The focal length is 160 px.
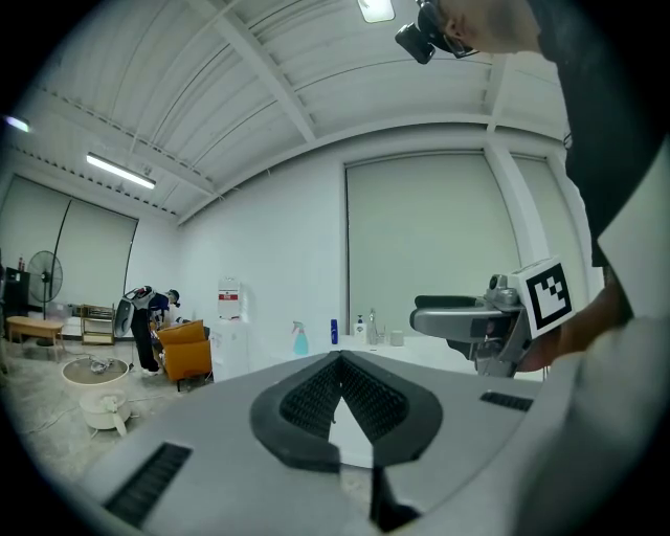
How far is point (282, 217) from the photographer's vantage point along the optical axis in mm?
1583

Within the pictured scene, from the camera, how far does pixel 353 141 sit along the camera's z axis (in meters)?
1.437

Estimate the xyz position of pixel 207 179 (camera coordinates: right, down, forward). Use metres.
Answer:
(-2.084, -1.448, 1.934)

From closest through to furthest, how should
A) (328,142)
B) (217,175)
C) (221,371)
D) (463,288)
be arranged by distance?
(463,288) < (221,371) < (328,142) < (217,175)

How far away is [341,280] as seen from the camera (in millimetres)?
1260

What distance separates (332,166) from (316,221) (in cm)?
64.2

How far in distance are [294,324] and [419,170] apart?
172.0 centimetres

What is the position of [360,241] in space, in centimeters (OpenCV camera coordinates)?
(21.8, -24.4, 138.8)

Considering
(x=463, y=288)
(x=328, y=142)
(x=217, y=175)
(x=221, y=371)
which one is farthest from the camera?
(x=217, y=175)

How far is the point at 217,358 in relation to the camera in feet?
3.960

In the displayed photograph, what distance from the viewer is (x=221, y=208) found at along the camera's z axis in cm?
218.5

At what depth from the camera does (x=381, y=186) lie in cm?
140.5

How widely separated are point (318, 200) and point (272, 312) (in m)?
1.159

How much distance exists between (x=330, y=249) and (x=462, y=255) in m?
1.081

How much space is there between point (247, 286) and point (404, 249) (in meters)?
1.614

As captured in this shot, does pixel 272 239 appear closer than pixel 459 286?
No

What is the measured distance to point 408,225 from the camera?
49.37 inches

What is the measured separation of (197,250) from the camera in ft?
7.487

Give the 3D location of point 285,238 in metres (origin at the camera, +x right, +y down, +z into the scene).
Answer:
(-0.506, -0.302, 1.507)

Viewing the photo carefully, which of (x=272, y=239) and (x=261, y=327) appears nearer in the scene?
(x=261, y=327)

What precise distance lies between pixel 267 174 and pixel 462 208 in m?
2.306

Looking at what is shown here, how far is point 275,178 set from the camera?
1.775m
